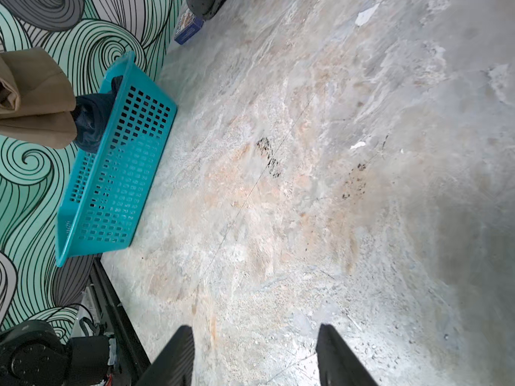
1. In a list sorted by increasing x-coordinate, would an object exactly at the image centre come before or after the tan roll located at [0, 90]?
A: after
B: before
A: after
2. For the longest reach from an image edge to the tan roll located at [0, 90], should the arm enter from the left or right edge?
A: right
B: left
A: right
